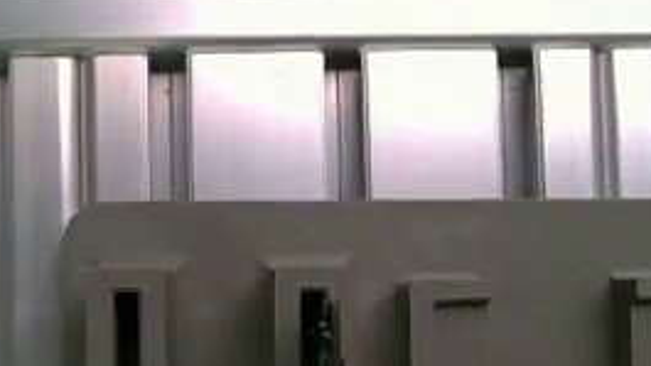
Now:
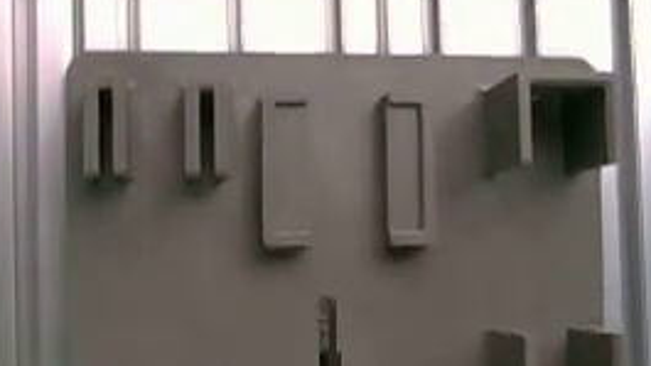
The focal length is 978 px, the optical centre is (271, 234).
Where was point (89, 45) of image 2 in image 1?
[103, 186]
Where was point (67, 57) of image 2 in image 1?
[65, 205]
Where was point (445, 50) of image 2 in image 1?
out of view
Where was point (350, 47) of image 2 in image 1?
[552, 186]
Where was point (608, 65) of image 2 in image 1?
out of view
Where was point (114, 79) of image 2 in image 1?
[143, 273]
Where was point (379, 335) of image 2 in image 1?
out of view
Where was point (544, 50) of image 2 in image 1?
out of view
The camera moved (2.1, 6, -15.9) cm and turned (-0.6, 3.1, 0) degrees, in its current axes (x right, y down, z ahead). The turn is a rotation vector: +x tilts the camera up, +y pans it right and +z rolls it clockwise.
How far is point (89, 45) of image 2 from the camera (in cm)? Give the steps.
In image 1: (103, 186)
Lens distortion: small
With the camera's turn undone = (103, 186) rotated by (0.6, -3.1, 0) degrees = (48, 175)
Disparity in y = 175 - 45 = 130 px
Pixels from centre = 175 - 234 = -59 px
Depth = (focal length * move down - pixels from centre * move ahead) / disparity = (978 * 6 - (-59) * (-15.9)) / 130 = (5868 - 938.1) / 130 = 4929.9 / 130 = 37.9 cm
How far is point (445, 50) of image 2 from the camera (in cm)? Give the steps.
In image 1: out of view, so can't triangulate
Estimated depth: about 38.4 cm
